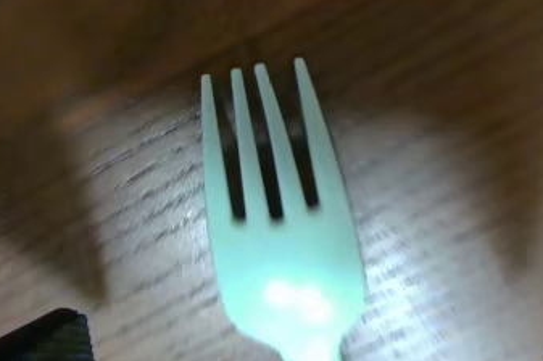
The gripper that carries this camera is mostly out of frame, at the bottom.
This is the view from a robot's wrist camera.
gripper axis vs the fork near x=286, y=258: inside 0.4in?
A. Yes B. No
B

